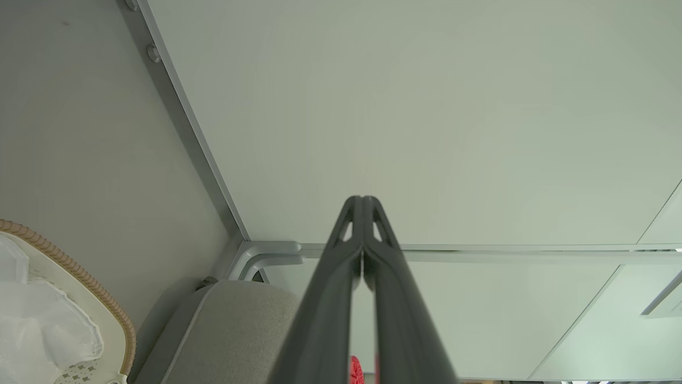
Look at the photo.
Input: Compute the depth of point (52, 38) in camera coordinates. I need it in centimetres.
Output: Around 46.9 centimetres.
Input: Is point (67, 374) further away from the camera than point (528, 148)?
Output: No.
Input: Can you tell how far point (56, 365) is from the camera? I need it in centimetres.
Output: Around 37.3 centimetres.
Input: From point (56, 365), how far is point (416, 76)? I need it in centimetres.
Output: Around 76.8 centimetres.
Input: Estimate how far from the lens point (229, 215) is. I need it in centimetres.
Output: Around 86.6 centimetres.
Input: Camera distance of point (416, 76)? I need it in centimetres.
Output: Around 58.2 centimetres.
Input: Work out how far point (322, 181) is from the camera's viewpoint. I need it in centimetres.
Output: Around 74.8 centimetres.
